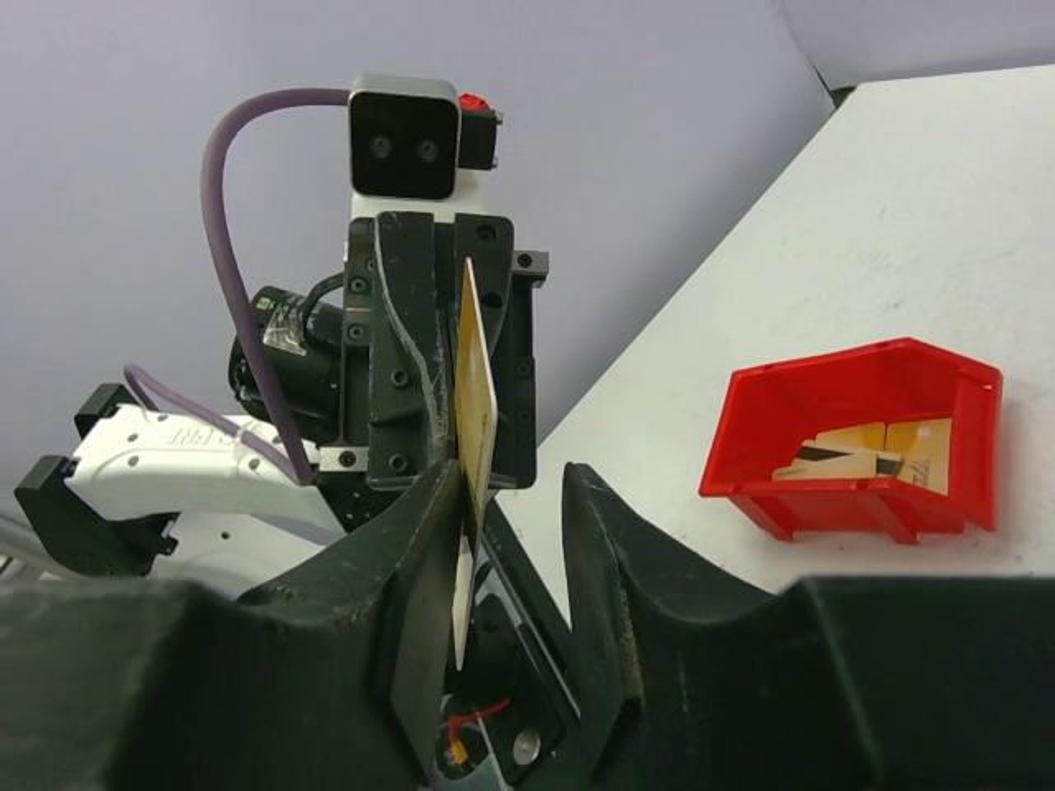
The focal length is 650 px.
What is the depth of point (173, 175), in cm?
65.2
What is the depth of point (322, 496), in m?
0.37
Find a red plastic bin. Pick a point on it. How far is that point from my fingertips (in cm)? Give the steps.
Where the fingertips would meet: at (511, 475), depth: about 14.9 cm
Red plastic bin: at (792, 449), depth: about 53.9 cm
Ahead = object depth - fingertip depth = 53.9 - 14.9 = 39.0 cm
Right of the fingertips: about 22.6 cm
Down from the fingertips: about 2.8 cm
Distance = sqrt(ahead^2 + right^2 + down^2) = sqrt(39.0^2 + 22.6^2 + 2.8^2) = 45.2 cm
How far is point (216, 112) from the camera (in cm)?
64.7
